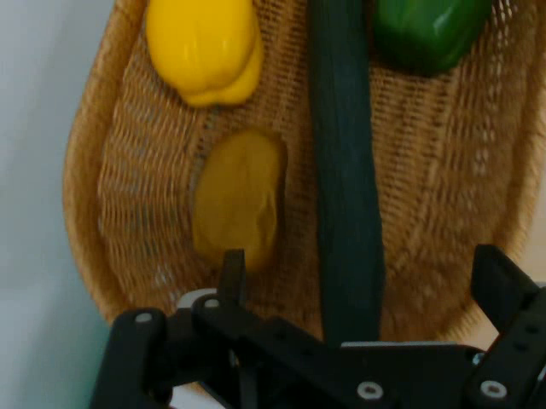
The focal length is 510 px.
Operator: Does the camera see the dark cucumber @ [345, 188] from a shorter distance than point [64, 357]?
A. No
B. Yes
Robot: B. Yes
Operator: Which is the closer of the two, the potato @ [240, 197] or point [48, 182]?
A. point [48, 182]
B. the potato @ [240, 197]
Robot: B. the potato @ [240, 197]
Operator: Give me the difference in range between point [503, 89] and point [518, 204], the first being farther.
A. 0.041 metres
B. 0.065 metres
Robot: A. 0.041 metres
